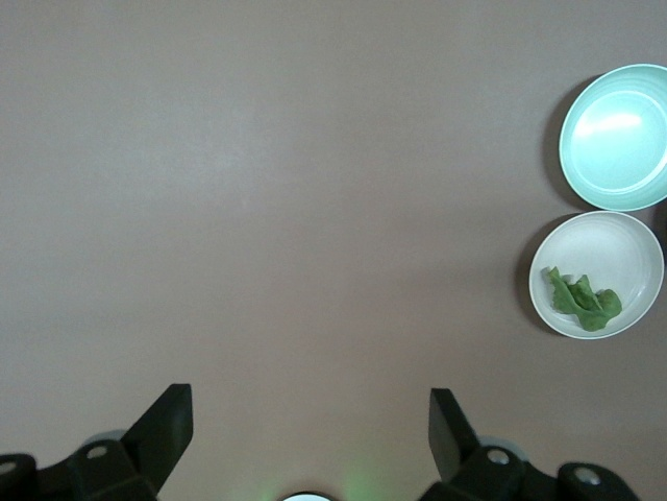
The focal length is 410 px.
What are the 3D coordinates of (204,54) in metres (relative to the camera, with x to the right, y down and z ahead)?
(-0.187, -0.283, 0.568)

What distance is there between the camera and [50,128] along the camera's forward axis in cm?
59.1

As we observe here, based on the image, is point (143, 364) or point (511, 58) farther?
point (143, 364)

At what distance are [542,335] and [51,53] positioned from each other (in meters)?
0.85

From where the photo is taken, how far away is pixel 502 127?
582 millimetres

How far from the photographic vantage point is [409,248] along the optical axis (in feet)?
2.03

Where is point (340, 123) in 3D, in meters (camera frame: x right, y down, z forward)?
(0.005, -0.190, 0.584)

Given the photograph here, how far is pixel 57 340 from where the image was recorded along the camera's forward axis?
0.66 metres

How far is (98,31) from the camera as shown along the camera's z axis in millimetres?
564

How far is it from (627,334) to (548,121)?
363 mm

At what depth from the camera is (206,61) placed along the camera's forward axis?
570 mm

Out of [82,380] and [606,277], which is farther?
[82,380]

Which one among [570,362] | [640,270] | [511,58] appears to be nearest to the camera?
[511,58]

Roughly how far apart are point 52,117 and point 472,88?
2.007ft

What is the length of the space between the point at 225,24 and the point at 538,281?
59.0 centimetres

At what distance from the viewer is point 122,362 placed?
0.66 m

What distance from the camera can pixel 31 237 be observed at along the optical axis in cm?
62.3

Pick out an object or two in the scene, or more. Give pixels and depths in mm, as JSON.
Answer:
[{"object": "lettuce", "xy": [585, 301], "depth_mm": 597}]
